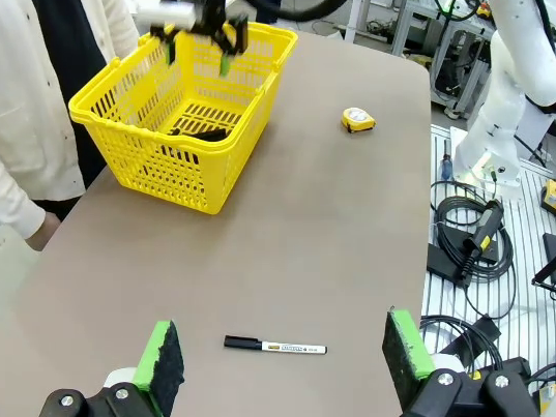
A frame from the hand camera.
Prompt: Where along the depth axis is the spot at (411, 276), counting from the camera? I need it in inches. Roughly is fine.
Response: That's 22 inches.

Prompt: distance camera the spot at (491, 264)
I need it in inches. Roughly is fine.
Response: I'd estimate 30 inches.

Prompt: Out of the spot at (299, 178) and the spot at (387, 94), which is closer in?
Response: Going with the spot at (299, 178).

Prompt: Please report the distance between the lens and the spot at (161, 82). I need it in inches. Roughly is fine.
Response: 26 inches or so.

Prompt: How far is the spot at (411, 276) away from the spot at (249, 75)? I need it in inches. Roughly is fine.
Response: Close to 19 inches.

